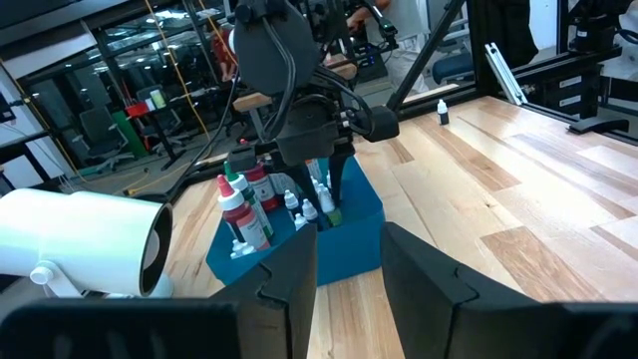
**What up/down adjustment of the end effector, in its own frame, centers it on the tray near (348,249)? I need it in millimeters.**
down 117 mm

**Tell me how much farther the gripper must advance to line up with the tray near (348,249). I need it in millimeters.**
approx. 182 mm

